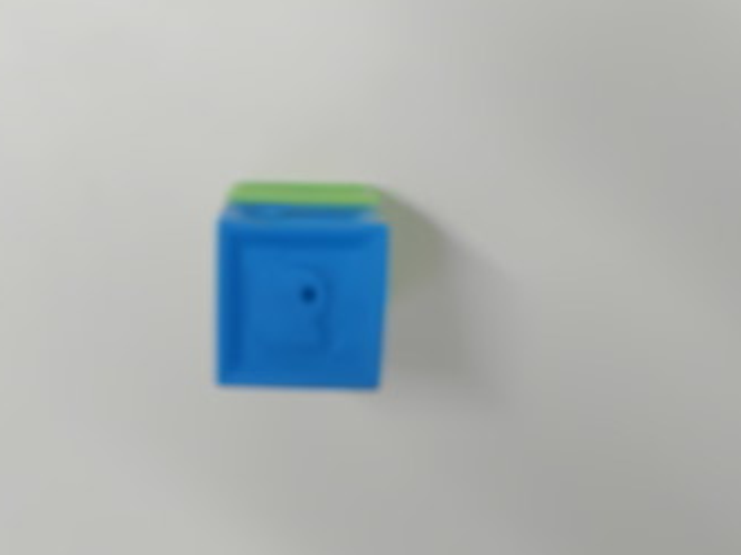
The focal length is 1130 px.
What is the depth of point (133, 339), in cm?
46.6
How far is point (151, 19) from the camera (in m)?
0.433
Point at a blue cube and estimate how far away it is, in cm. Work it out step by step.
Location: (303, 262)
Endpoints: (221, 284), (387, 287)
Apparent size = √((387 - 221)² + (287 - 284)²) = 166 px
Real size ≈ 5.3 cm
Depth = focal length · real size / apparent size = 1130 · 5.3 / 166 = 36.1 cm
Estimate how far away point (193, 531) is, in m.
0.488
